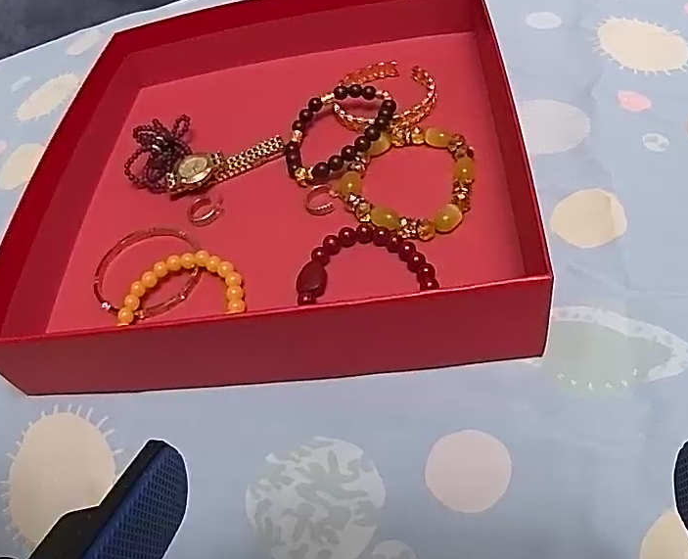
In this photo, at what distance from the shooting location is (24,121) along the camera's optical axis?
43.5 cm

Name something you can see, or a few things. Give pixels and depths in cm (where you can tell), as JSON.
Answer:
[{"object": "gold watch", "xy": [208, 169], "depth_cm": 31.4}, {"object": "yellow stone bracelet", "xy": [419, 194]}, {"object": "orange bead bracelet", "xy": [184, 282]}, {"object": "dark red bead bracelet", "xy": [370, 257]}, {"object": "gold open cuff", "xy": [385, 86], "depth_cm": 34.4}, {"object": "shallow red box", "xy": [272, 350], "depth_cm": 21.8}]

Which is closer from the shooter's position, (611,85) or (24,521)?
(24,521)

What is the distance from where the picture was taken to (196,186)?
31.5cm

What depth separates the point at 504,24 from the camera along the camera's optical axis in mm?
367

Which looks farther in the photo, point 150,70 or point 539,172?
point 150,70

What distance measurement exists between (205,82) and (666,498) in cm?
36.1

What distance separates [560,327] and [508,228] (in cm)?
5.5

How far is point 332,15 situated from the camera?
0.36m

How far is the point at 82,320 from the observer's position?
0.938ft

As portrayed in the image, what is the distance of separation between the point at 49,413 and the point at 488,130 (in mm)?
259

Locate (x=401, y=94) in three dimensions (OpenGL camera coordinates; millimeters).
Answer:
(31, 106, -336)

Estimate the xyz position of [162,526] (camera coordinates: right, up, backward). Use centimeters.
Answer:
(-3.2, -4.1, -9.4)

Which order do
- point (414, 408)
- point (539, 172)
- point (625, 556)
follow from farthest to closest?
point (539, 172)
point (414, 408)
point (625, 556)

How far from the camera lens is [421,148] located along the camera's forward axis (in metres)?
0.30

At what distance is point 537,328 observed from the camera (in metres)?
0.20

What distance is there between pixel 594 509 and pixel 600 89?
0.764ft

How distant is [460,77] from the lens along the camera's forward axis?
1.098 ft
